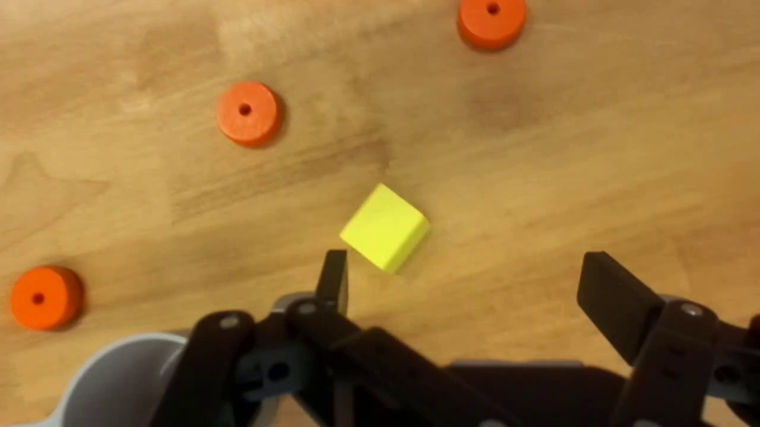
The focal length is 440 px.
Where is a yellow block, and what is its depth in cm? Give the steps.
Position in the image: (385, 228)
Edges: (364, 257), (408, 202)
Size in the image = √((408 − 364)² + (257 − 202)²) = 70 px
Physical size ≈ 3.4 cm
Depth = focal length × physical size / size in the image = 440 × 3.4 / 70 = 21.4 cm
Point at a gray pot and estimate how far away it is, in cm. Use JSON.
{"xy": [113, 373], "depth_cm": 20.3}
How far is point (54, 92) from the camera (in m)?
0.269
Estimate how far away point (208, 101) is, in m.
0.259
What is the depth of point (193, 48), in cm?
26.3
